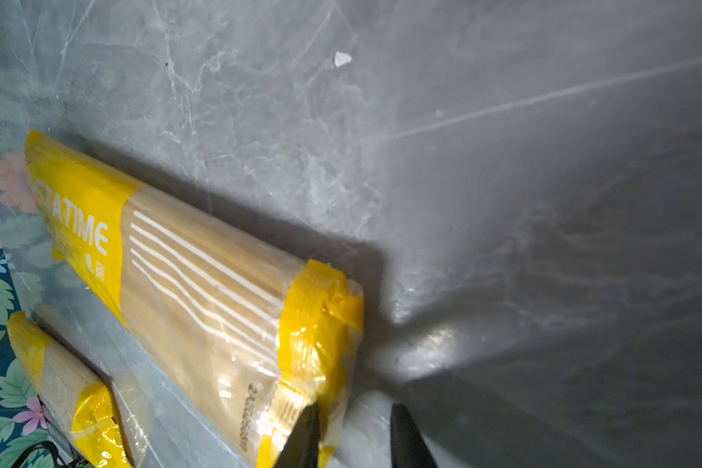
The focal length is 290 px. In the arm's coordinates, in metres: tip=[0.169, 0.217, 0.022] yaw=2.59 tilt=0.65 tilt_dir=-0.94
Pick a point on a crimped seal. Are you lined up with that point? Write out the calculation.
Crimped seal: pixel (314, 317)
Where the gripper would land if it went straight down: (351, 419)
Gap right in the picture ≈ -0.007 m
Gap up in the picture ≈ 0.034 m
Picture right, in the arm's axes = (cos(yaw), sin(yaw)) = (cos(2.59), sin(2.59)) = (-0.852, 0.524)
Picture up, in the arm's axes = (-sin(yaw), cos(yaw)) = (-0.524, -0.852)
Move = gap right × picture right + gap up × picture up = -0.007 × (-0.852, 0.524) + 0.034 × (-0.524, -0.852) = (-0.012, -0.033) m
New position = tip + move = (0.169, 0.217) + (-0.012, -0.033) = (0.157, 0.184) m
Distance to move = √((-0.012)² + (-0.033)²) = 0.035 m
Lined up (within 0.02 m)? 0.035 ≥ 0.02, so no
